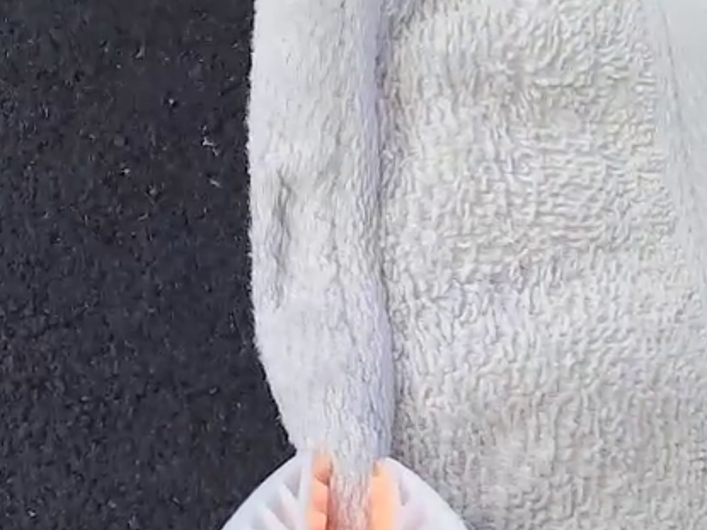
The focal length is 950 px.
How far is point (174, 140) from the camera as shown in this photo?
12.3cm

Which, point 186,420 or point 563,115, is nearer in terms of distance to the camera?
point 186,420

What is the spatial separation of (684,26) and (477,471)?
85mm

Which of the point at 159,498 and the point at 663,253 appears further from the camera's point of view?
the point at 663,253

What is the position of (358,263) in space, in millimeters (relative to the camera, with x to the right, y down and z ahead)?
(1, 0, 114)

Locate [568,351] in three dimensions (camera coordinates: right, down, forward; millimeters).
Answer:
(28, 11, 120)

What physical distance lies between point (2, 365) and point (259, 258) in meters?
0.04

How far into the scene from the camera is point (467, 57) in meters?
0.13

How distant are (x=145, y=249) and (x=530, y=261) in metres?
0.05

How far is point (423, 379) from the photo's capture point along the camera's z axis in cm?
11.2

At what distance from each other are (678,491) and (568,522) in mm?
17

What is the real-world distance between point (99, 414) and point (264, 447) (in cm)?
2.1

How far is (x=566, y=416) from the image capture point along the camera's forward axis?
11.8 centimetres

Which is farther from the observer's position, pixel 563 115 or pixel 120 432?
pixel 563 115

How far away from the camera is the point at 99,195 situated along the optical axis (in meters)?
0.12

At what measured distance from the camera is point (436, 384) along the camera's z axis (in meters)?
0.11

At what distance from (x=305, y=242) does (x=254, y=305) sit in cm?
1.0

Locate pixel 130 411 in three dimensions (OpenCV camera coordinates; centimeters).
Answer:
(-2.7, 1.7, 11.0)

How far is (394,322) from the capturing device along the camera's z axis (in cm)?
11.4

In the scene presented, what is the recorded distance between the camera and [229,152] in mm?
124

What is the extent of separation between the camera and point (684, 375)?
0.401 feet
